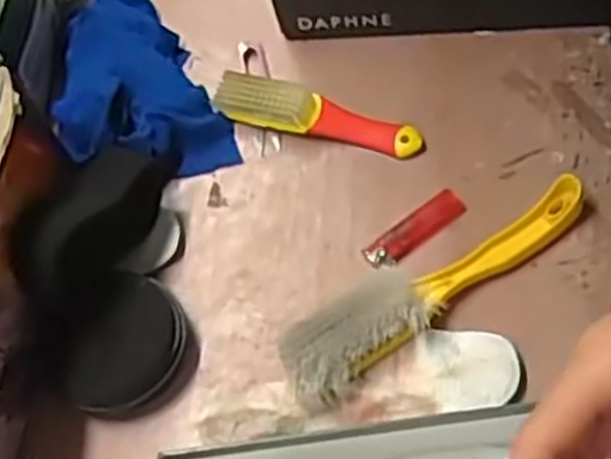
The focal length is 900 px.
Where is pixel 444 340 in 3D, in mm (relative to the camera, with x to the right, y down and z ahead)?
(90, 72, 578)

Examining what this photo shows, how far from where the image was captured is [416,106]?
0.669 m

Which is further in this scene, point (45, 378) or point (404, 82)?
point (404, 82)

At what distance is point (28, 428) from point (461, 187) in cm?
33.6

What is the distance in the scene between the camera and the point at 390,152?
660 millimetres

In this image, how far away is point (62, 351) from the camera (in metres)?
0.605

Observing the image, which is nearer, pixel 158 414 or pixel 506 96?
pixel 158 414

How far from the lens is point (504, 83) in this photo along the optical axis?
0.670 m

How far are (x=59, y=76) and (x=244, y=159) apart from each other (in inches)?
6.31

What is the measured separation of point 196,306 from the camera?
0.626 metres

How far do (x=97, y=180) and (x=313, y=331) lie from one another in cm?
17.9

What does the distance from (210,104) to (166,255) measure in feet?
0.408

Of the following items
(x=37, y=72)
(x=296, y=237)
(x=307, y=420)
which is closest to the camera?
(x=307, y=420)

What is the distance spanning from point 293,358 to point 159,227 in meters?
0.151

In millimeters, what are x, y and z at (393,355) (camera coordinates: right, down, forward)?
(57, 81, 576)

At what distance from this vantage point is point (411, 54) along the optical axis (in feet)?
2.260

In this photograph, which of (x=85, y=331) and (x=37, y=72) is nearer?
(x=85, y=331)

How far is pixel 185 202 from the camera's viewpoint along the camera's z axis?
2.216 ft

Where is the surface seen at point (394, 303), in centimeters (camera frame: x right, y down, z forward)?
(5.7, 4.7, 56.7)

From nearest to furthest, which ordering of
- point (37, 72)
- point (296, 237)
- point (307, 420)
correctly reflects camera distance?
point (307, 420), point (296, 237), point (37, 72)

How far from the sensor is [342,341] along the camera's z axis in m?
0.560

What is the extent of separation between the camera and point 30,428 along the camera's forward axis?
62.2cm

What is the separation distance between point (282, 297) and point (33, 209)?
0.168m
